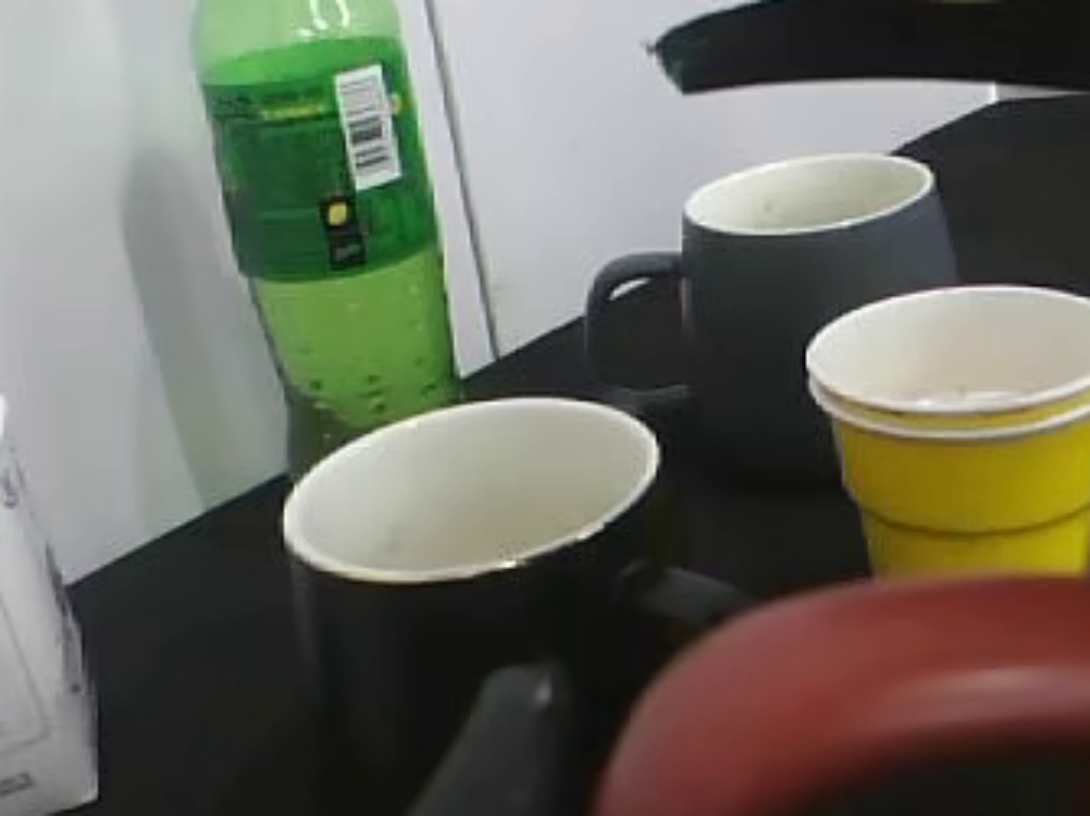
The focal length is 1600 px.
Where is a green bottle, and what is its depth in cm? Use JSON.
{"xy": [298, 34], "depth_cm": 44.4}
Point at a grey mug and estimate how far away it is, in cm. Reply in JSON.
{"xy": [797, 243], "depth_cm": 46.0}
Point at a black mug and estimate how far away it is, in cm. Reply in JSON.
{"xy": [435, 504], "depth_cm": 36.7}
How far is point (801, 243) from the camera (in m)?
0.460
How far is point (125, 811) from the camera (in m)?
0.384
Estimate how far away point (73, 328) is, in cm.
50.6
